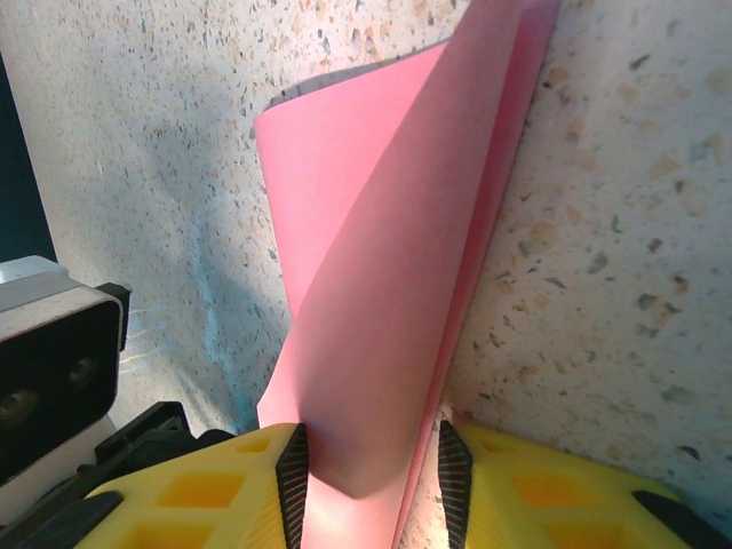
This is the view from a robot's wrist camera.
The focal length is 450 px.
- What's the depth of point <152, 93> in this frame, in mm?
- Around 178 mm.
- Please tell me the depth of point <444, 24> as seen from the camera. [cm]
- The depth is 7.3 cm.
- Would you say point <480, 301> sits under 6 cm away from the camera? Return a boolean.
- false
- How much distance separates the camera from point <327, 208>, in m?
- About 0.105 m.
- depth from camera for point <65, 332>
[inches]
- Close to 4.6 in.
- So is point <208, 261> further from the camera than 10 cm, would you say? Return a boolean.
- true
